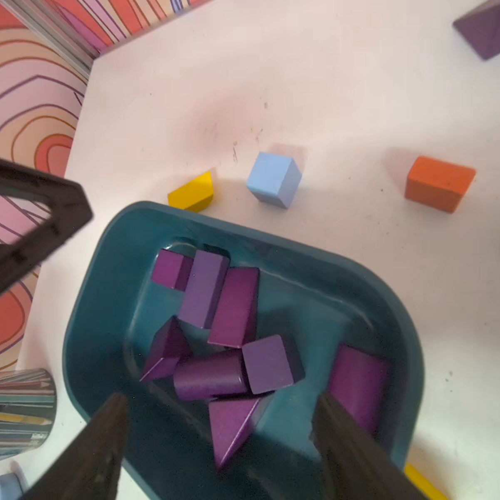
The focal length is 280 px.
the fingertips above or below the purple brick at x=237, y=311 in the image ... below
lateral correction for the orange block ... right
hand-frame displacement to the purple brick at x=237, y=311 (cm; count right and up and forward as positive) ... [+1.3, -5.1, +11.5]
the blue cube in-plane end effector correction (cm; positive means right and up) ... [+4.1, +3.3]
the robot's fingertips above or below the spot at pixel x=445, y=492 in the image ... above
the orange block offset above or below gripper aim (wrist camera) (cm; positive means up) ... +4.8
